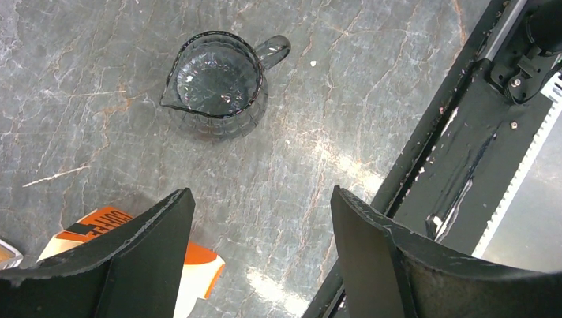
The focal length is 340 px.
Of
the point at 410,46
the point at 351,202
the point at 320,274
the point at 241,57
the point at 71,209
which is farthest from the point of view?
the point at 410,46

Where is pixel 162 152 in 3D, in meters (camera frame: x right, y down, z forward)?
(-0.131, -0.007, 0.369)

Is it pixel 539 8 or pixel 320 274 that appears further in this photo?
pixel 539 8

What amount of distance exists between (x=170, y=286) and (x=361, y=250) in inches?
2.49

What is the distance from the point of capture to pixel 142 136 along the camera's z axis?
1.199 feet

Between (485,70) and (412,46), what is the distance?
0.104 metres

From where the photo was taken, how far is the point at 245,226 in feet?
1.266

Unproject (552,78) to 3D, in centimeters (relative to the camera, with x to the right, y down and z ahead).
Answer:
(36.3, -10.8, 46.7)

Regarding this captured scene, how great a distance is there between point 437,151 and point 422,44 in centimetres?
13.7

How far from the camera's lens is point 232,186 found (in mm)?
384

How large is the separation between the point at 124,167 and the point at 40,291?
13.47 inches

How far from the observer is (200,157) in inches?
14.85

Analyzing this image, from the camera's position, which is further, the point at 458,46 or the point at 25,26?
the point at 458,46

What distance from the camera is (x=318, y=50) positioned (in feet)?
1.334

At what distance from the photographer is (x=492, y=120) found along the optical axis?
0.447 metres

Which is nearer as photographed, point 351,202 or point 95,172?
point 351,202

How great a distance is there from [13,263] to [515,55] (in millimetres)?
631

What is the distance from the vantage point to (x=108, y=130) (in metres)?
0.358

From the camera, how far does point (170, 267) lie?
0.368 ft

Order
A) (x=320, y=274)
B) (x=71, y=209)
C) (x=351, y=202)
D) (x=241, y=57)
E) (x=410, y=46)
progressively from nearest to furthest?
(x=351, y=202), (x=241, y=57), (x=71, y=209), (x=320, y=274), (x=410, y=46)

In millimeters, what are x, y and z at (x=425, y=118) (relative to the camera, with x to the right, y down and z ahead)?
(181, -51, 433)

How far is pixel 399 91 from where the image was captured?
1.397ft

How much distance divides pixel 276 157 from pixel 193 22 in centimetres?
18.0
